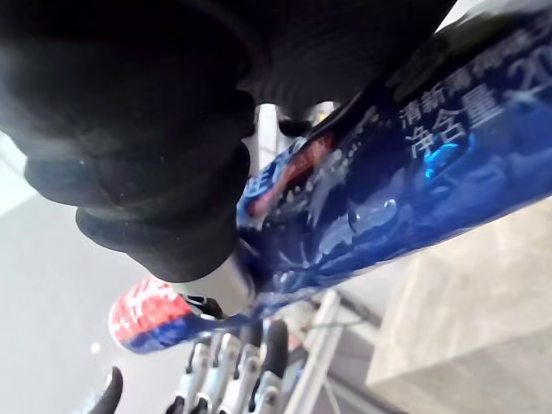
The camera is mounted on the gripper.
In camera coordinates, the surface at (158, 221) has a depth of 2.5 in.
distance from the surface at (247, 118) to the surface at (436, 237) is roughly 2.4 in
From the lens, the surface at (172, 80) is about 2.0 in away.
